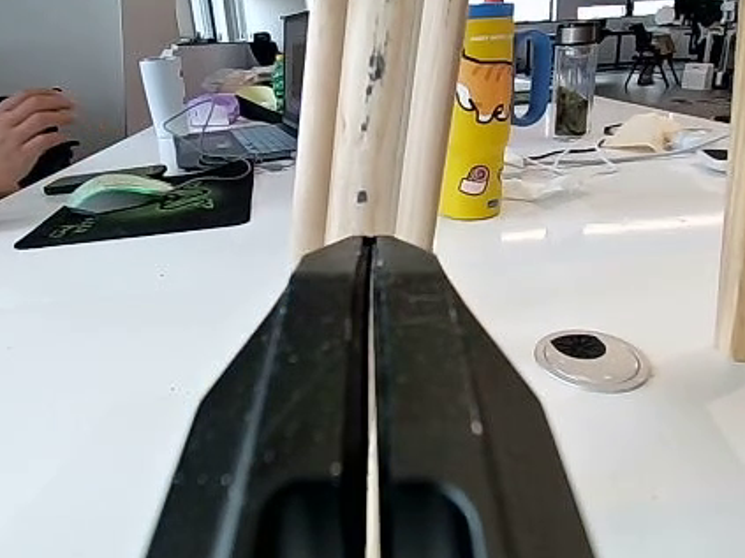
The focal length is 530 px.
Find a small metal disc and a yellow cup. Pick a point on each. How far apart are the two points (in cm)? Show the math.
Small metal disc: pixel (592, 361), depth: about 29.4 cm
Yellow cup: pixel (483, 117), depth: about 51.2 cm
Gap across the image: about 17.6 cm
Depth gap = 51.2 - 29.4 = 21.8 cm
Total distance = sqrt(gap across the image^2 + depth gap^2) = sqrt(17.6^2 + 21.8^2) = 28.0 cm
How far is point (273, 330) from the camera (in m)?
0.069
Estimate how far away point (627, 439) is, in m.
0.243
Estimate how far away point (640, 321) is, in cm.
33.7
